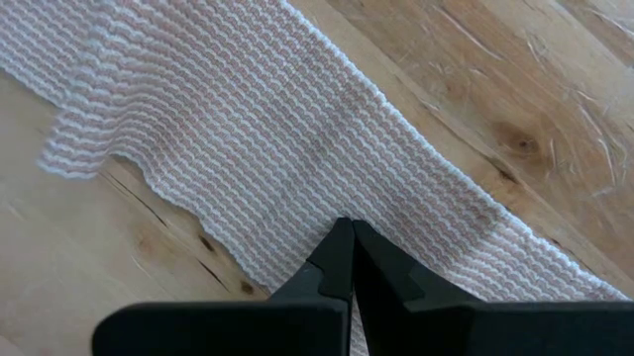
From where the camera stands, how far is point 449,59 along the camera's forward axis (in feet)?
0.33

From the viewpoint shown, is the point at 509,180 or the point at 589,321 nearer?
the point at 589,321

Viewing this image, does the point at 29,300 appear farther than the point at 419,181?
Yes

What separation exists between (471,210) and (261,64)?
82mm

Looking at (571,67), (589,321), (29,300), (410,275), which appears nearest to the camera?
(589,321)

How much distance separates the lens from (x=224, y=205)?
0.360 ft

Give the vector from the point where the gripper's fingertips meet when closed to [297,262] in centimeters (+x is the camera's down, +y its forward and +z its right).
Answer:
(1.0, 0.1, -1.9)

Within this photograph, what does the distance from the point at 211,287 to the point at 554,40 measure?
0.455 feet

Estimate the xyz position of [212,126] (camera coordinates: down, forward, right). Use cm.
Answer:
(-1.8, 10.6, -3.6)

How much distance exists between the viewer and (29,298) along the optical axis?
122mm

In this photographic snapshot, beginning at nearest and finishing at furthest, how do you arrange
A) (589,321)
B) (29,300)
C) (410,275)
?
(589,321) → (410,275) → (29,300)

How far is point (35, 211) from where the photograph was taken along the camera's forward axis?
117 millimetres

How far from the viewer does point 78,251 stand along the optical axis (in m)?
0.12

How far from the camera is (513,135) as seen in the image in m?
0.10

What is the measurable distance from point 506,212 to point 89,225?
5.70 inches

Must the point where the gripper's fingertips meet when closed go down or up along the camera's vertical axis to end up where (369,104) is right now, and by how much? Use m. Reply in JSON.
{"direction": "up", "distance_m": 0.042}

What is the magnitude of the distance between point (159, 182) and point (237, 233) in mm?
32

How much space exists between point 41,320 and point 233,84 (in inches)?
4.69

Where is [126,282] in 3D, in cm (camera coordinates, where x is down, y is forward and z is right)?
(3.8, 11.8, -7.3)

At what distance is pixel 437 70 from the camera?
0.328 feet

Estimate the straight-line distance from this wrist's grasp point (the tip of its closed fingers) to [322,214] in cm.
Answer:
1.3

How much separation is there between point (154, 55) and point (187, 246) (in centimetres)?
6.5

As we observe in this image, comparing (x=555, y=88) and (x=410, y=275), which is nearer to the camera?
(x=410, y=275)

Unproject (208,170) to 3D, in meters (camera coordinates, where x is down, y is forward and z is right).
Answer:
(-0.003, 0.108, -0.038)

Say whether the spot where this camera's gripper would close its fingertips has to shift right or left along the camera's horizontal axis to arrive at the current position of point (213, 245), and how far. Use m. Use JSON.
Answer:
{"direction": "left", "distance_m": 0.049}

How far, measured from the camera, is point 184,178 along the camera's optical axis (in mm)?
109

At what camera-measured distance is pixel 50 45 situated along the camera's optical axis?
4.16 inches
